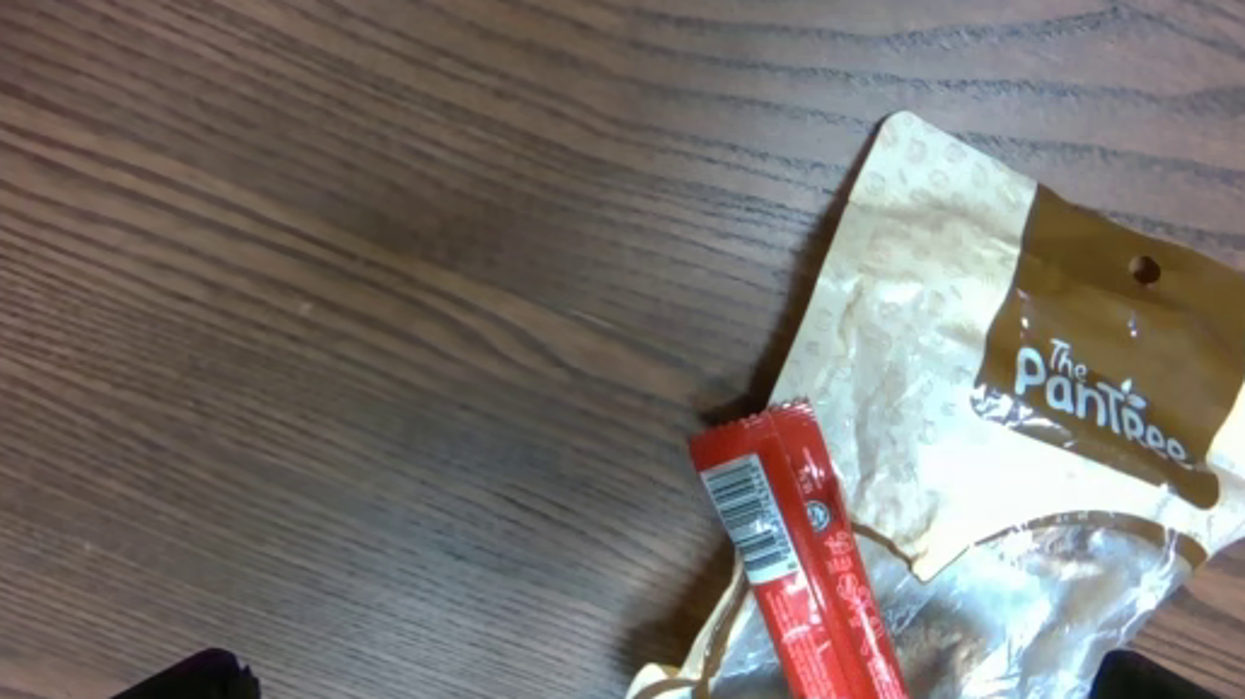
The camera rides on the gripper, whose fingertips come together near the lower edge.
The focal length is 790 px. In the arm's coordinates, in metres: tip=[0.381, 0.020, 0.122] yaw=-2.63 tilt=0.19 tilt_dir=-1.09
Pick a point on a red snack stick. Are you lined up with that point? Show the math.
Red snack stick: pixel (762, 460)
Where the gripper would land: (649, 418)
Error right in the picture: about 0.028 m
Error up in the picture: about -0.005 m
Picture right, in the arm's axes = (cos(yaw), sin(yaw)) = (cos(-2.63), sin(-2.63)) = (-0.872, -0.490)
Picture up, in the arm's axes = (-sin(yaw), cos(yaw)) = (0.490, -0.872)
Move = error right * picture right + error up * picture up = 0.028 * (-0.872, -0.490) + (-0.005) * (0.490, -0.872) = (-0.027, -0.009) m
Goal = tip + move = (0.381, 0.020) + (-0.027, -0.009) = (0.354, 0.011) m
Length of the move = sqrt((-0.027)^2 + (-0.009)^2) = 0.028 m
Lined up (within 0.02 m)? 0.028 >= 0.02, so no
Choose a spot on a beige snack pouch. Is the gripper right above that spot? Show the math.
Beige snack pouch: pixel (1084, 405)
Where the gripper would land: (649, 418)
Error right in the picture: about 0.107 m
Error up in the picture: about 0.011 m
Picture right, in the arm's axes = (cos(yaw), sin(yaw)) = (cos(-2.63), sin(-2.63)) = (-0.872, -0.490)
Picture up, in the arm's axes = (-sin(yaw), cos(yaw)) = (0.490, -0.872)
Move = error right * picture right + error up * picture up = 0.107 * (-0.872, -0.490) + 0.011 * (0.490, -0.872) = (-0.088, -0.062) m
Goal = tip + move = (0.381, 0.020) + (-0.088, -0.062) = (0.293, -0.042) m
Length of the move = sqrt((-0.088)^2 + (-0.062)^2) = 0.108 m
Lined up (within 0.02 m)? 0.108 >= 0.02, so no
